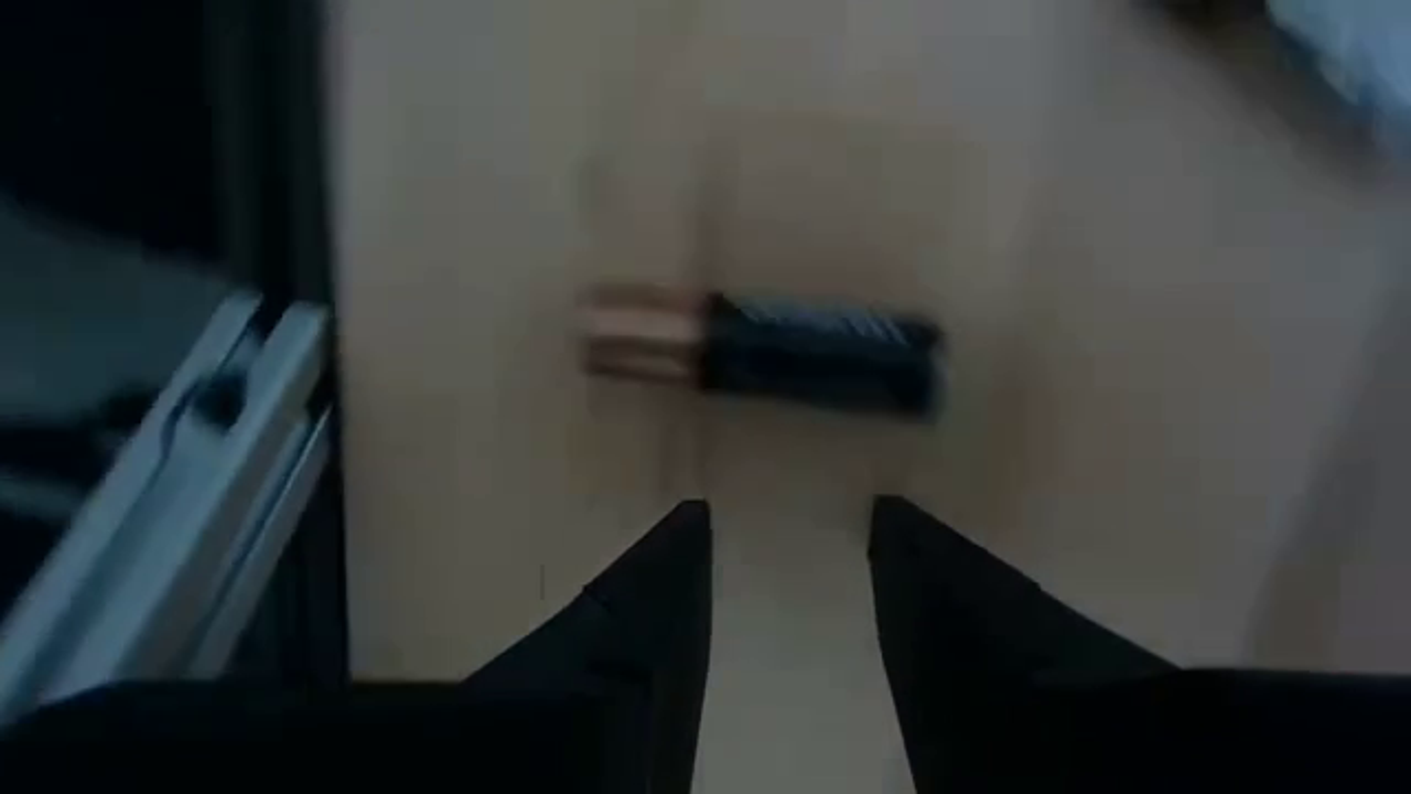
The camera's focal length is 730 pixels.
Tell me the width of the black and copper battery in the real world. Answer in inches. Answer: It measures about 0.5 in.
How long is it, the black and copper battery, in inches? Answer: Roughly 2.1 in.
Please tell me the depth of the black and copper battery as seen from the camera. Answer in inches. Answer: It's 4.0 in away.
